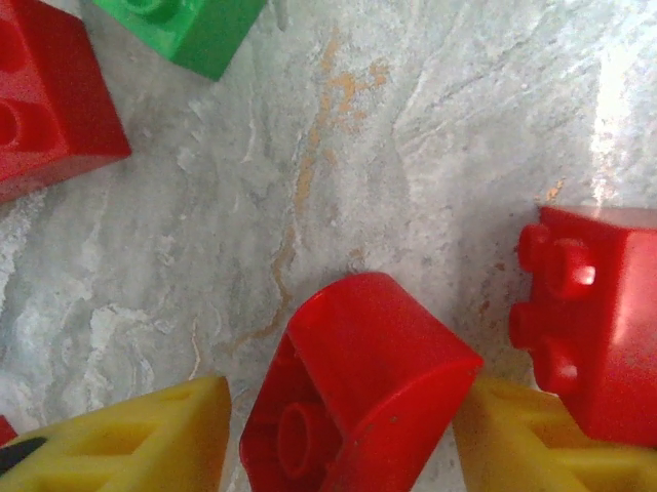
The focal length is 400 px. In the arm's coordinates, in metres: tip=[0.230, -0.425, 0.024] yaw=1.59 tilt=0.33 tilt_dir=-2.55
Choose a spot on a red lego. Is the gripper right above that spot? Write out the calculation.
Red lego: at (368, 379)
Going straight down, the gripper lands at: (339, 397)
Gap right in the picture ~ 0.009 m
Gap up in the picture ~ 0.018 m
Picture right, in the arm's axes = (cos(yaw), sin(yaw)) = (cos(1.59), sin(1.59)) = (-0.019, 1.000)
Picture up, in the arm's axes = (-sin(yaw), cos(yaw)) = (-1.000, -0.019)
Move = gap right * picture right + gap up * picture up = 0.009 * (-0.019, 1.000) + 0.018 * (-1.000, -0.019) = (-0.018, 0.009) m
Target = tip + move = (0.230, -0.425) + (-0.018, 0.009) = (0.212, -0.416) m
Length of the move = sqrt((-0.018)**2 + 0.009**2) = 0.02012 m
Lined up (within 0.02 m)? 0.02012 >= 0.02, so no
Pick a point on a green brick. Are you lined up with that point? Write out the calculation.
Green brick: at (199, 35)
Going straight down, the gripper lands at: (339, 397)
Gap right in the picture ~ -0.023 m
Gap up in the picture ~ 0.075 m
Picture right, in the arm's axes = (cos(yaw), sin(yaw)) = (cos(1.59), sin(1.59)) = (-0.019, 1.000)
Picture up, in the arm's axes = (-sin(yaw), cos(yaw)) = (-1.000, -0.019)
Move = gap right * picture right + gap up * picture up = -0.023 * (-0.019, 1.000) + 0.075 * (-1.000, -0.019) = (-0.075, -0.024) m
Target = tip + move = (0.230, -0.425) + (-0.075, -0.024) = (0.155, -0.449) m
Length of the move = sqrt((-0.075)**2 + (-0.024)**2) = 0.079 m
Lined up (within 0.02 m)? 0.079 >= 0.02, so no
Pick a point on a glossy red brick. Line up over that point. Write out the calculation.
Glossy red brick: at (60, 125)
Going straight down, the gripper lands at: (339, 397)
Gap right in the picture ~ -0.051 m
Gap up in the picture ~ 0.060 m
Picture right, in the arm's axes = (cos(yaw), sin(yaw)) = (cos(1.59), sin(1.59)) = (-0.019, 1.000)
Picture up, in the arm's axes = (-sin(yaw), cos(yaw)) = (-1.000, -0.019)
Move = gap right * picture right + gap up * picture up = -0.051 * (-0.019, 1.000) + 0.060 * (-1.000, -0.019) = (-0.059, -0.052) m
Target = tip + move = (0.230, -0.425) + (-0.059, -0.052) = (0.171, -0.477) m
Length of the move = sqrt((-0.059)**2 + (-0.052)**2) = 0.079 m
Lined up to begin with (within 0.02 m)? 0.079 >= 0.02, so no
